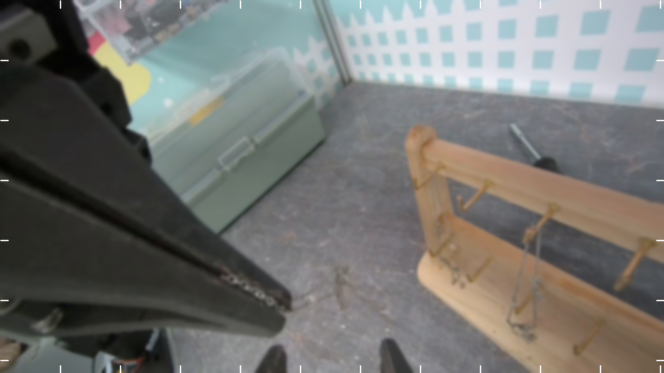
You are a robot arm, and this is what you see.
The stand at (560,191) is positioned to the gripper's right.
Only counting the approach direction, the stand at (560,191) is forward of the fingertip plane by 9.5 cm.
